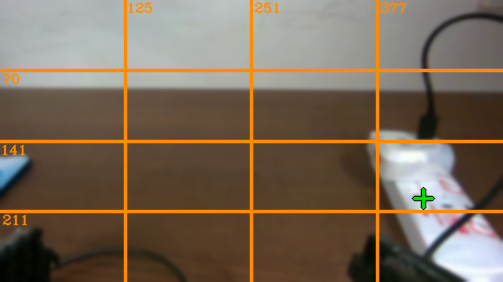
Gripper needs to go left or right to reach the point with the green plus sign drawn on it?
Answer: Right.
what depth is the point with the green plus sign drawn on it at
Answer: 30.9 centimetres.
